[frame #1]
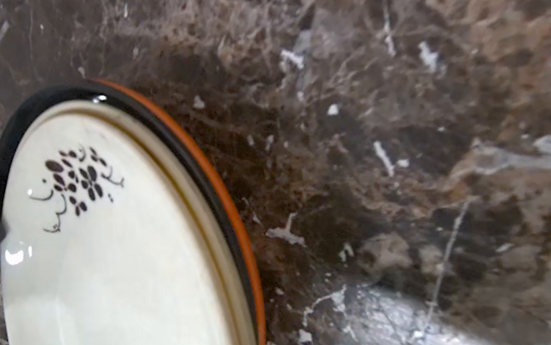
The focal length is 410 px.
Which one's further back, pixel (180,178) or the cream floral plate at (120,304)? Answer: The cream floral plate at (120,304).
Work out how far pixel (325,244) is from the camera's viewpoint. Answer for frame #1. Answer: 134 mm.
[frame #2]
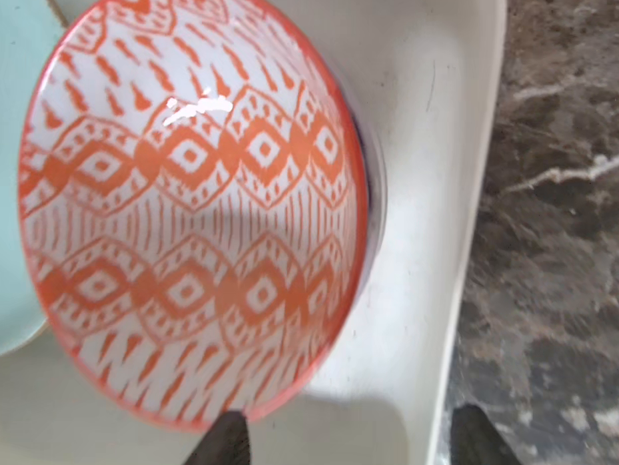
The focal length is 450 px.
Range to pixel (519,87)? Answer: 168 mm.
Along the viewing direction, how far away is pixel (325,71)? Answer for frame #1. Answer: 128 mm.
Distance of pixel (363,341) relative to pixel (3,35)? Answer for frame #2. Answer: 221 mm.
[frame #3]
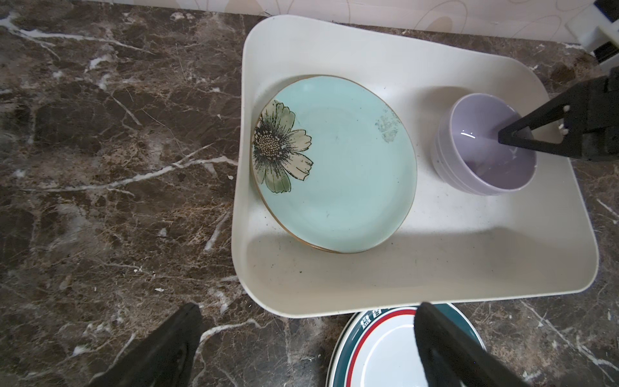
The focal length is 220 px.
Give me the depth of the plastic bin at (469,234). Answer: 284 mm.
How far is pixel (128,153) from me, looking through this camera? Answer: 228 mm.
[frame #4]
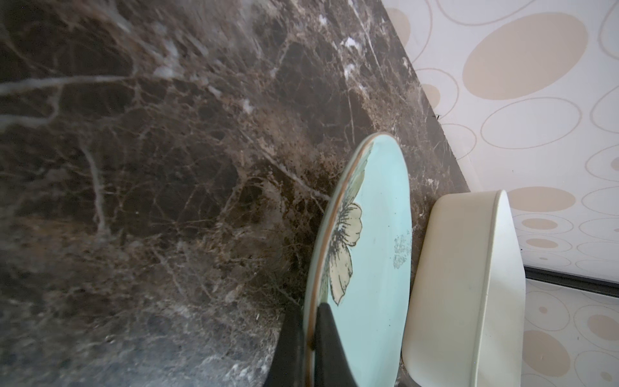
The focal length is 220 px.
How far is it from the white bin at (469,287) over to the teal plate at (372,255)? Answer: 145 mm.
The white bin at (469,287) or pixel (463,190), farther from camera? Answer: Pixel (463,190).
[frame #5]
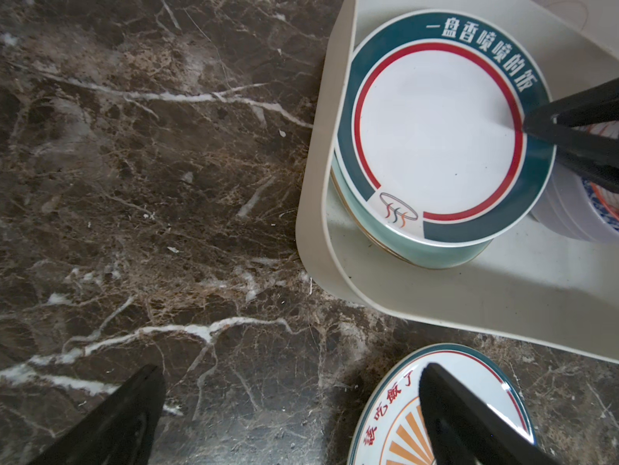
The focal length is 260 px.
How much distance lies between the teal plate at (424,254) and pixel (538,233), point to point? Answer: 184 mm.
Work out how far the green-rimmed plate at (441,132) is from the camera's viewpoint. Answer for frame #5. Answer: 218 mm.
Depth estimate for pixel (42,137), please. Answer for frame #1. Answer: 154 mm.
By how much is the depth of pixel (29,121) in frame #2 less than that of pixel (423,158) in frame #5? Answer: 69 mm.
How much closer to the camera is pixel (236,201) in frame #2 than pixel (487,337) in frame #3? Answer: 90 mm.
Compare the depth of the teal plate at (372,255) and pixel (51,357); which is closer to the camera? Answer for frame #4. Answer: Pixel (51,357).
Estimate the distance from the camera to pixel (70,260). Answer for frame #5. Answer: 151 mm.
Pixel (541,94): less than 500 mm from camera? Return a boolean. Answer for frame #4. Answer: True
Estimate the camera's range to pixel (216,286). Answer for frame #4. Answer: 125 mm.
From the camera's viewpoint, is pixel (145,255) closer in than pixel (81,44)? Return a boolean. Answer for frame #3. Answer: True
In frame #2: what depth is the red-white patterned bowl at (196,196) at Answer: 172 mm.
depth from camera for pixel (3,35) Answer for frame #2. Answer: 224 mm.
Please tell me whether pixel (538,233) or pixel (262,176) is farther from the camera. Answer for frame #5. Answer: Pixel (538,233).
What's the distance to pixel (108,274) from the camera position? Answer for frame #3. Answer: 200 mm.
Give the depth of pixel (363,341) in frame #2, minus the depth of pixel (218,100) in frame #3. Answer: -56 mm.
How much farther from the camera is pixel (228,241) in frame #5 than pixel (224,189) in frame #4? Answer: 60 mm.
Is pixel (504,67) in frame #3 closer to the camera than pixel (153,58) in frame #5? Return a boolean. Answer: False
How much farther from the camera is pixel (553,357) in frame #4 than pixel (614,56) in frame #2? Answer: 467 mm.
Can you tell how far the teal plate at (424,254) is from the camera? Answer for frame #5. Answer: 210 mm.
